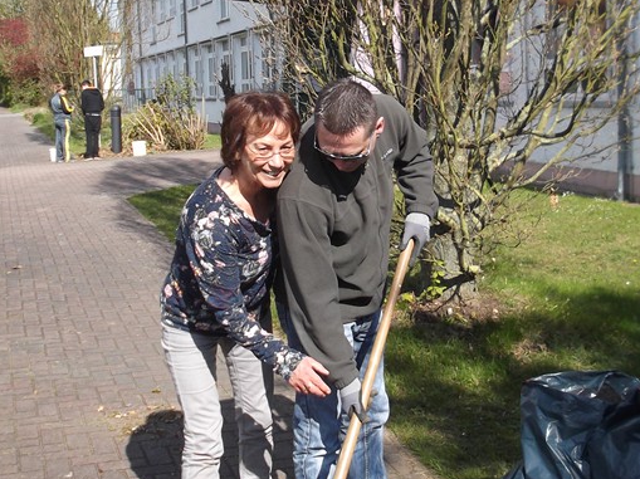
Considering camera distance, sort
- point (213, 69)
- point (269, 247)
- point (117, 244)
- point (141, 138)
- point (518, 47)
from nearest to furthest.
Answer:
point (269, 247) → point (518, 47) → point (117, 244) → point (141, 138) → point (213, 69)

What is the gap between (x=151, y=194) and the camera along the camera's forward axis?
15.4 metres

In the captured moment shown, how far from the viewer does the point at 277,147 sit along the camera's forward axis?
3147 millimetres

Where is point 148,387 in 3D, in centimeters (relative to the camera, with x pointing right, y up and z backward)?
(-110, -95, -609)

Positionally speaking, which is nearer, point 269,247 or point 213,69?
point 269,247

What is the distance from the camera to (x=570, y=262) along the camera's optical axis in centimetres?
863

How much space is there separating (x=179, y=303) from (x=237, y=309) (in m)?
0.33

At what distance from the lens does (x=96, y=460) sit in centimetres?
491

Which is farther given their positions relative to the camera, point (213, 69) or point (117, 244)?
point (213, 69)

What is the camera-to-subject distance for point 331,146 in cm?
319

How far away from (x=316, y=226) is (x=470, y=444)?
2161 millimetres

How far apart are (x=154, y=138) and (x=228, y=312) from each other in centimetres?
2109

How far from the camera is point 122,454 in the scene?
499cm

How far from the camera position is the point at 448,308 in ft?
22.3

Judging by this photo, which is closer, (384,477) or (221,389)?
(384,477)

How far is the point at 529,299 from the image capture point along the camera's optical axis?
7169mm

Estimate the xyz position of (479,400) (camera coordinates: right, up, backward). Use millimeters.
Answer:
(918, -922, -5459)

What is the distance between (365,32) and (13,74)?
182ft

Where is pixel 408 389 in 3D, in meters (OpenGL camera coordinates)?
(0.53, -0.90, -5.71)

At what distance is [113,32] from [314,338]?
26487 mm

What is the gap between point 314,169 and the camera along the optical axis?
130 inches

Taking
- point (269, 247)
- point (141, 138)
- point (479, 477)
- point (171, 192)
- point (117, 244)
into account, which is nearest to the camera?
point (269, 247)

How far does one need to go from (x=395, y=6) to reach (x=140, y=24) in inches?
948
